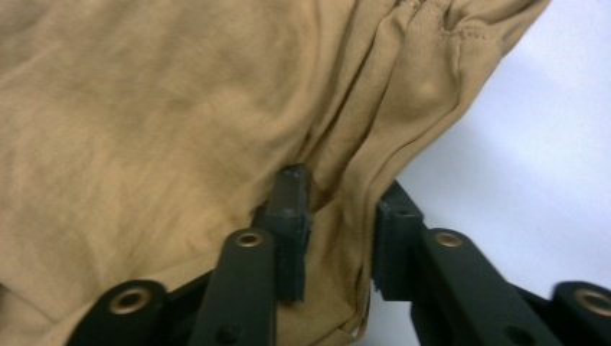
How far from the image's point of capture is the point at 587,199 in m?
0.128

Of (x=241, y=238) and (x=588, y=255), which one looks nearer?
(x=241, y=238)

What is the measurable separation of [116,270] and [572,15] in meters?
0.231

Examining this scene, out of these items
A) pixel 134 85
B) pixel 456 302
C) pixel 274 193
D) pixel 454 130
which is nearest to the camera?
pixel 456 302

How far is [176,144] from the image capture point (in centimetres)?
10.3

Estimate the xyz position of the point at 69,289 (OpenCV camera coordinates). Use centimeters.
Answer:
(-6.9, 3.4, 9.1)

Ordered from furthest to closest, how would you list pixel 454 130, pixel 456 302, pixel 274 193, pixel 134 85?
pixel 454 130 > pixel 134 85 > pixel 274 193 > pixel 456 302

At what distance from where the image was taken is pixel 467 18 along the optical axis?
7.7 centimetres

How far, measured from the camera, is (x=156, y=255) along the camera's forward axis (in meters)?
0.091

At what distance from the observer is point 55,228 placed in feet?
0.305

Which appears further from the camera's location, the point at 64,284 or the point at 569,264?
the point at 569,264

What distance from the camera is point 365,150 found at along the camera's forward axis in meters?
0.082

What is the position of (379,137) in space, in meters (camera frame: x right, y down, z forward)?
(0.020, -0.009, 0.082)

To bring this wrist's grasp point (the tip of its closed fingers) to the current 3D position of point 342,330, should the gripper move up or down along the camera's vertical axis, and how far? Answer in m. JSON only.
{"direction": "down", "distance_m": 0.036}

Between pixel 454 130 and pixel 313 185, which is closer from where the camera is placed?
pixel 313 185

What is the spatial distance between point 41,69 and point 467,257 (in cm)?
15.7

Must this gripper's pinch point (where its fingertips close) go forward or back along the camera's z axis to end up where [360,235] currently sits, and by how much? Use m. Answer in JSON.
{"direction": "back", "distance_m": 0.031}

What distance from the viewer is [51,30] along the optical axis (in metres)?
0.128

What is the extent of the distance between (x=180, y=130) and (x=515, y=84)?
0.147 m

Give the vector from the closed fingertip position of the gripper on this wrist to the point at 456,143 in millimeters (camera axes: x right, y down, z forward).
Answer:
(55, -19, 20)

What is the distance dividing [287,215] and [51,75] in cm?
11.3

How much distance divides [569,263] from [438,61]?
0.333 feet

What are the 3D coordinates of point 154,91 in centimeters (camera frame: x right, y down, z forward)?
(-5.2, -2.8, 10.9)

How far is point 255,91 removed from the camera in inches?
4.09

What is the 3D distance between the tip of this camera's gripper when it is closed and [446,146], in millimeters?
57

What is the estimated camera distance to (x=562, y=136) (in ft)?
0.448
